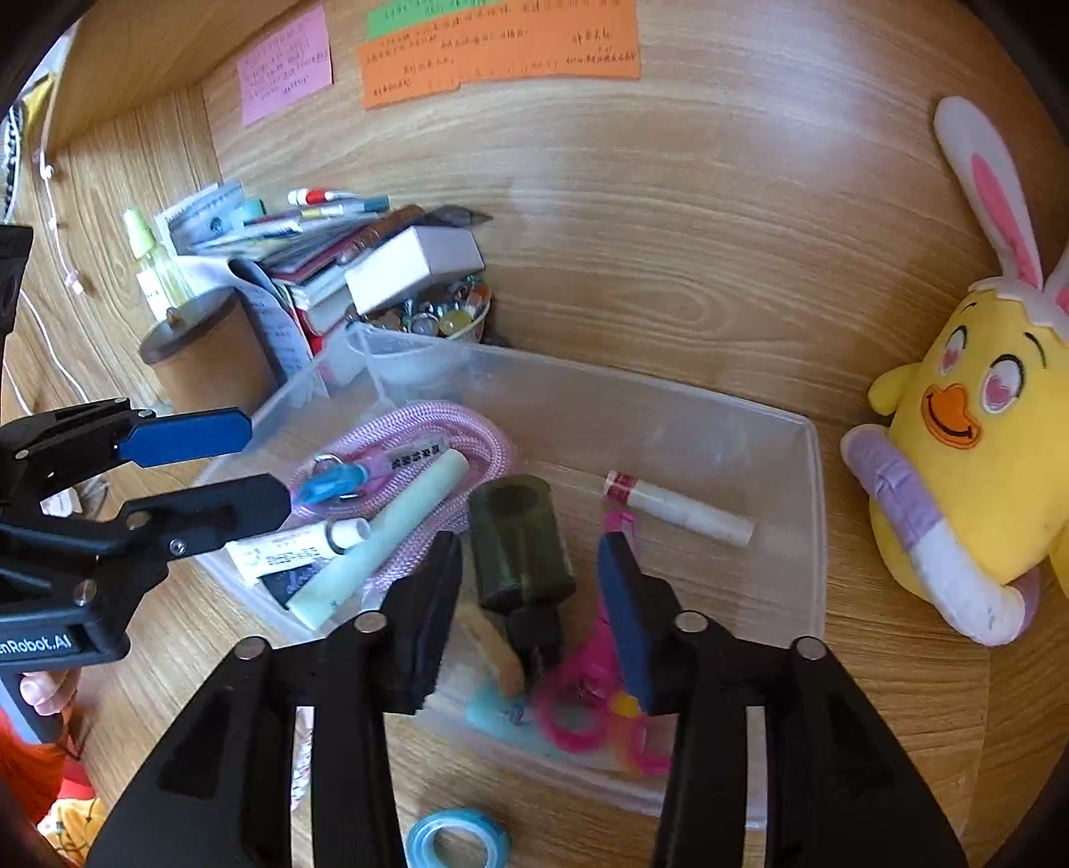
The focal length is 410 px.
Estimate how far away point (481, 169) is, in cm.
24.0
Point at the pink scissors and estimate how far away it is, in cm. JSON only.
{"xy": [588, 695], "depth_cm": 14.0}
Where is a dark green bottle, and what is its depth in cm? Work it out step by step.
Position in the image: (522, 541)
Endpoints: (475, 594), (570, 569)
Size in pixels = sqrt((570 - 475)**2 + (594 - 569)**2) = 98 px
Actual size ~ 3.9 cm
Distance from the camera = focal length * actual size / size in pixels = 410 * 3.9 / 98 = 16.3 cm
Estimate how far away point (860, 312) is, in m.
0.191
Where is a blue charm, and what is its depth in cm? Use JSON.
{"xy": [335, 478], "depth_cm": 16.4}
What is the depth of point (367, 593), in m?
0.153
